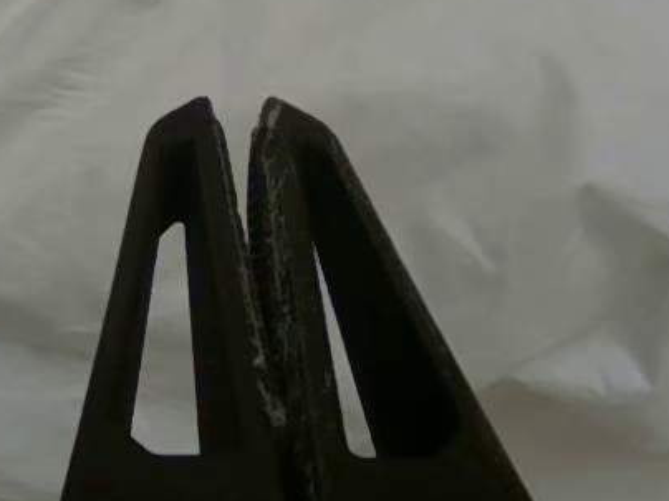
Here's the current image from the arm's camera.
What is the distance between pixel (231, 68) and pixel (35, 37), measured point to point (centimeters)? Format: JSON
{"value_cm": 6.0}
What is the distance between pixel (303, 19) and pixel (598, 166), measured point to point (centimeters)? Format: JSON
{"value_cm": 9.4}
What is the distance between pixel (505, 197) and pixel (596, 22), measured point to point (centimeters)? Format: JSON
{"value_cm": 6.3}
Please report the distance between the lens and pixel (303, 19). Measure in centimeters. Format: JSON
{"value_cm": 31.6}
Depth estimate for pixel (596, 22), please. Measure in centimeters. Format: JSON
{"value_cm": 32.8}
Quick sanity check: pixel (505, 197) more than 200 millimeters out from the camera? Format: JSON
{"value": true}
